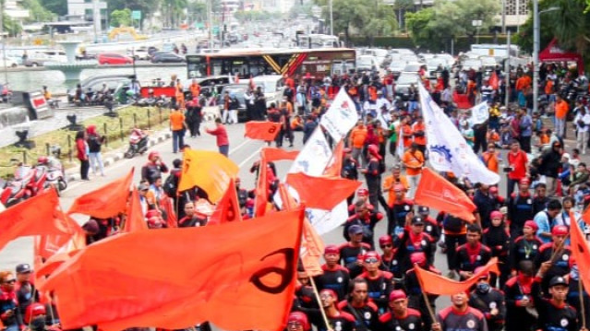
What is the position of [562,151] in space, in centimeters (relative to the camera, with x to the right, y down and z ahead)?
(537, -29, 2087)

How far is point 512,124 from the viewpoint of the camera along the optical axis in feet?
88.1

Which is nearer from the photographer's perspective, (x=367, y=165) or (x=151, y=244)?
(x=151, y=244)

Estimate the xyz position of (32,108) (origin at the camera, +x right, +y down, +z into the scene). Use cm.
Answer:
(-1028, -223, 4274)

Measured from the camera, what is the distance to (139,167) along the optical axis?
3082cm

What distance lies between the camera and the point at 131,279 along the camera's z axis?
6.18m

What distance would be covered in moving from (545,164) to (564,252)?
7804 millimetres

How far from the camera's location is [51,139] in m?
35.4

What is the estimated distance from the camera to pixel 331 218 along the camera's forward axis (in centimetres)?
1493

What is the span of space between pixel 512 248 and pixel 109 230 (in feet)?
21.6

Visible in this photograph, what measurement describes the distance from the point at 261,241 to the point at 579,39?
35717mm

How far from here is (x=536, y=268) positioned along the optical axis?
12.7 m

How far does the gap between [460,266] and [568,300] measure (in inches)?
89.3

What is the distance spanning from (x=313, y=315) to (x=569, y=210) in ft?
13.6

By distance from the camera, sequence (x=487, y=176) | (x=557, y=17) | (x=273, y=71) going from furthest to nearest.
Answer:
1. (x=273, y=71)
2. (x=557, y=17)
3. (x=487, y=176)

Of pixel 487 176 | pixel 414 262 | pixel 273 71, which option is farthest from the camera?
pixel 273 71

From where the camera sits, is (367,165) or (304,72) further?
(304,72)

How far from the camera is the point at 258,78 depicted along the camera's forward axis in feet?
149

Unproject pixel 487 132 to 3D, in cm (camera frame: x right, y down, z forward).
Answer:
(518, -90, 2824)

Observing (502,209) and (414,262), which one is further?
(502,209)

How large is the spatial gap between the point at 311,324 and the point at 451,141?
6036 millimetres

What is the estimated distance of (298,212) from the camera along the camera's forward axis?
6127 millimetres

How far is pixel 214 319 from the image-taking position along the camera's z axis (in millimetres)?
6254
